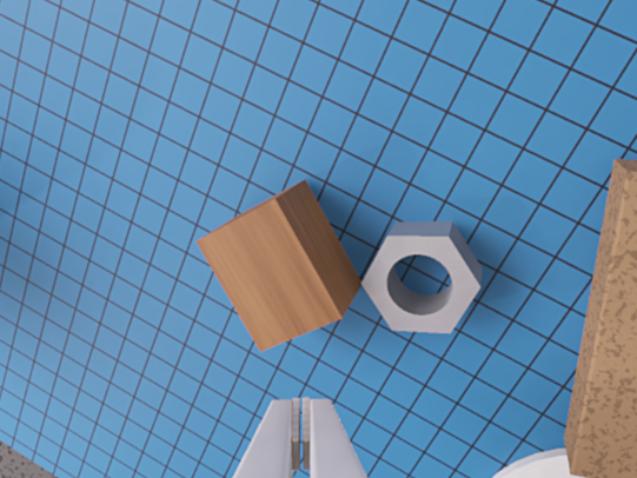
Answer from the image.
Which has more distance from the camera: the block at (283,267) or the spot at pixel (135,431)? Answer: The spot at pixel (135,431)
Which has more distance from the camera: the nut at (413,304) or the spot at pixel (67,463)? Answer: The spot at pixel (67,463)
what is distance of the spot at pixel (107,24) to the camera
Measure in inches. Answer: 8.1 in
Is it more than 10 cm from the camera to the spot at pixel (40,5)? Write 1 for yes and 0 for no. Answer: 1
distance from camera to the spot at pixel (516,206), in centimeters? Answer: 18.5 cm
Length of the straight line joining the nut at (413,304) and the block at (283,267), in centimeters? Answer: 4.6 cm
